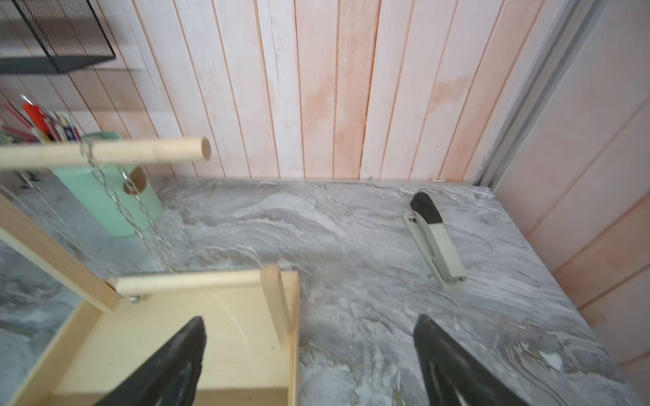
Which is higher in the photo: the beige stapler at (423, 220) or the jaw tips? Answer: the beige stapler at (423, 220)
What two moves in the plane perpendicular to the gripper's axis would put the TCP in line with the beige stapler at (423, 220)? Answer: right: 18.7cm, down: 11.4cm
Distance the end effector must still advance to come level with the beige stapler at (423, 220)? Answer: ~27.0cm
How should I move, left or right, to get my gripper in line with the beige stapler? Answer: right
